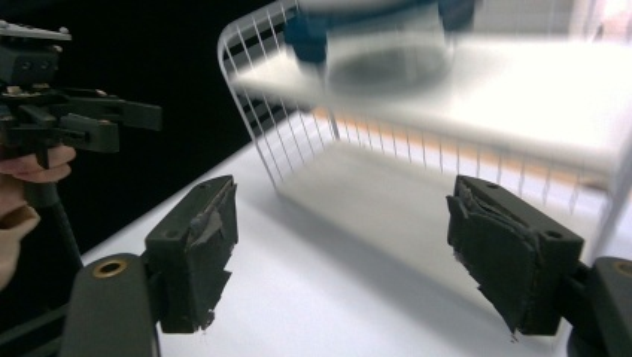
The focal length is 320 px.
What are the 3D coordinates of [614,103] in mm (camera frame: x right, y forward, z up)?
(191, 205, 49)

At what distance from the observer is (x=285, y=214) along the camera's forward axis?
1.572 ft

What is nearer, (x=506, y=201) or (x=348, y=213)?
(x=506, y=201)

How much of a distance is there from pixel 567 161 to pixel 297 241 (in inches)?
12.49

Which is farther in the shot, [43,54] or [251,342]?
[251,342]

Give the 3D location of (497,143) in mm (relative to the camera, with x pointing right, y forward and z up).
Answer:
(119, 210, 23)

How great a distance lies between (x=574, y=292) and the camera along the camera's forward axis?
0.065m

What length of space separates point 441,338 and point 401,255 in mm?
91

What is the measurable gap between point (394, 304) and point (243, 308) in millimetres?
173

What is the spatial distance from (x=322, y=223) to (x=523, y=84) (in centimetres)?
28.4

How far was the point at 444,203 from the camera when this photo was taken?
1.305 ft

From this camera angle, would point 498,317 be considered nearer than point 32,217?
Yes

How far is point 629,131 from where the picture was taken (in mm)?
184

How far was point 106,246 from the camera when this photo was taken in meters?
0.529

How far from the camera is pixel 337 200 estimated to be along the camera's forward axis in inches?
17.87

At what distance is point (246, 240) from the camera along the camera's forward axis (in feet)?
1.511

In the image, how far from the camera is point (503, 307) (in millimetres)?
78

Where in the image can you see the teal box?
(380, 45)
